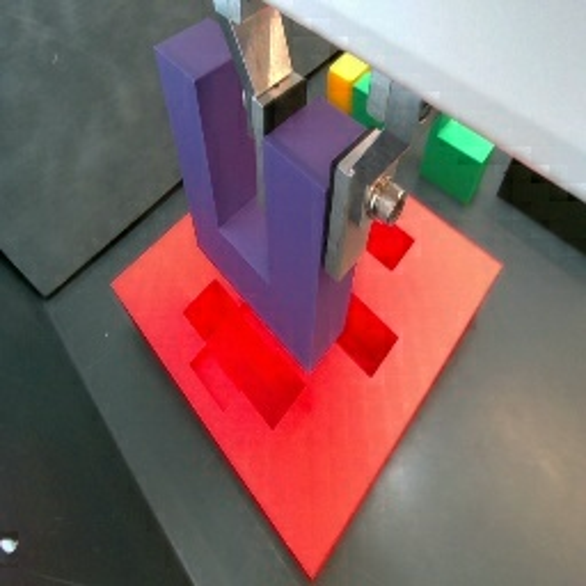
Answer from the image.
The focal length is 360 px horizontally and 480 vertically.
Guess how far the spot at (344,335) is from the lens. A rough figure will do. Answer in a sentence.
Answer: It's 13 inches away.
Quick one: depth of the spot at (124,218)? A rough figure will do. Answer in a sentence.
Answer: It's about 15 inches away.
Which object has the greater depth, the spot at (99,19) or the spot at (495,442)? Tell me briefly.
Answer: The spot at (99,19), I'd say.
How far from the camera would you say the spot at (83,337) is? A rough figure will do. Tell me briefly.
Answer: About 14 inches.
